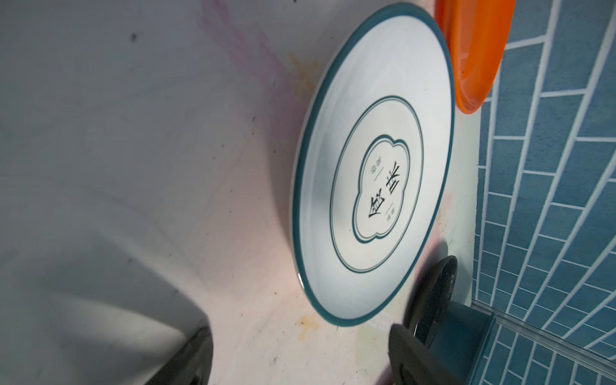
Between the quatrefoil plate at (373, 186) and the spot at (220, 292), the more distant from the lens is the quatrefoil plate at (373, 186).
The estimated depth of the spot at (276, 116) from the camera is 9.3 cm.
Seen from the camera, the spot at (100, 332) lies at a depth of 7.1 cm.
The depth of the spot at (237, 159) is 8.7 cm.
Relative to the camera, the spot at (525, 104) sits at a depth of 28.2 cm.
